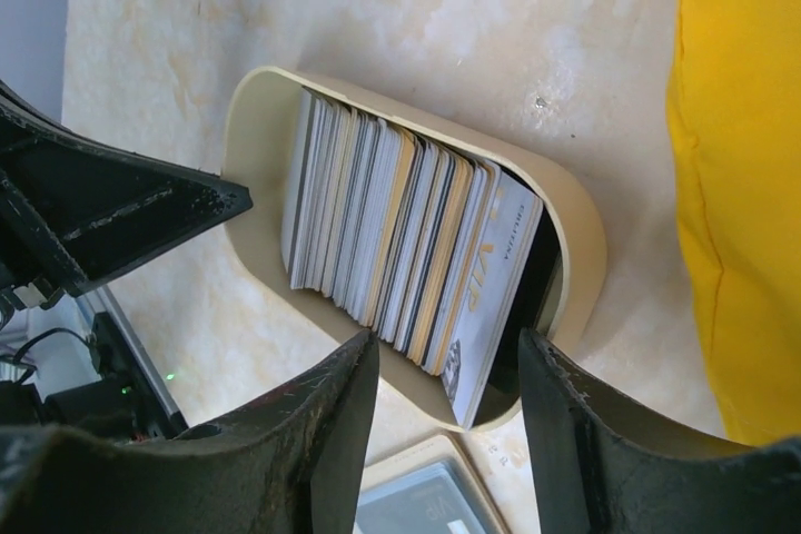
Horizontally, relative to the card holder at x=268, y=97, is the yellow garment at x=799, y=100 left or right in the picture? right
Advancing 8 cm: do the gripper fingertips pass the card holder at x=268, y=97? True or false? False
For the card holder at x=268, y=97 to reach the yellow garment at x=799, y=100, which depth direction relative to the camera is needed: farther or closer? closer
